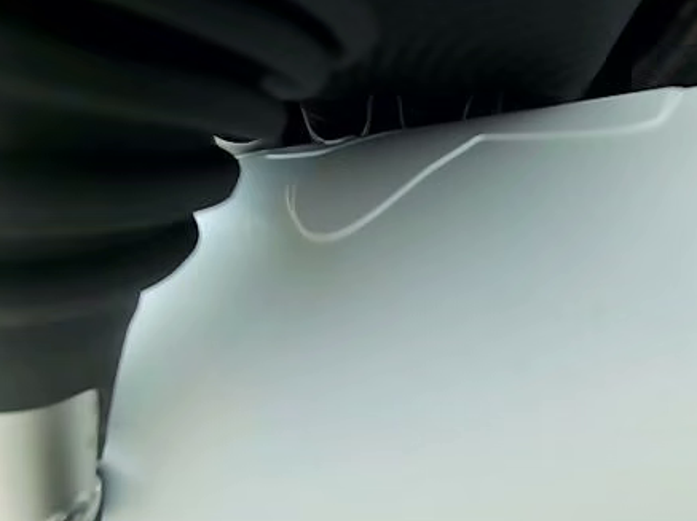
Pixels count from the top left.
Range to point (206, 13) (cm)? 5.2 cm.
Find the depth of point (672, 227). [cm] 6.9 cm.
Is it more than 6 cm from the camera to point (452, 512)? Yes.
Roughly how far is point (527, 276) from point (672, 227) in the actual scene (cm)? 2.1 cm.
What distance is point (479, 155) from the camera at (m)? 0.082 m.
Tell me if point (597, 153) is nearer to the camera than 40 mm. No.
